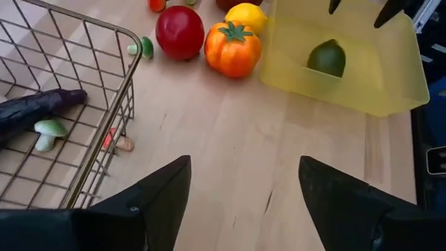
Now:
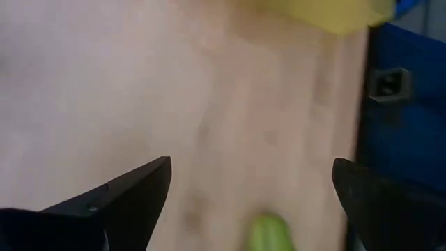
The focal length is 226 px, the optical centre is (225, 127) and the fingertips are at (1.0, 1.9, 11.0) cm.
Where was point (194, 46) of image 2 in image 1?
[260, 134]
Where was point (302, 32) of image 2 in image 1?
[348, 117]
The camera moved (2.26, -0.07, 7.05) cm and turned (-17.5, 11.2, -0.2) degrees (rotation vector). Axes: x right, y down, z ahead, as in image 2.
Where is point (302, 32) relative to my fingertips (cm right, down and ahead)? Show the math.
Same point in image 1: (348, 117)
Lens distortion: small
With the camera's turn undone = (348, 117) rotated by (17.5, -11.2, 0.2) degrees = (301, 49)
Parallax in y = 49 - 32 = 17 px
Pixels from centre = 49 - 127 = -78 px
Depth = (focal length · move down - pixels from centre · move ahead) / parallax = (226 · (-0.07) - (-78) · 7.05) / 17 = (-15.82 - (-549.9)) / 17 = 534.08 / 17 = 31.4 cm
Right of the camera ≈ 10.9 cm
Down from the camera ≈ -13.4 cm
Offset = (right, down, depth) - fingertips = (10.9, -13.4, 31.4) - (1.0, 1.9, 11.0) = (9.9, -15.3, 20.4) cm
Would closing now pinch that exact spot? no
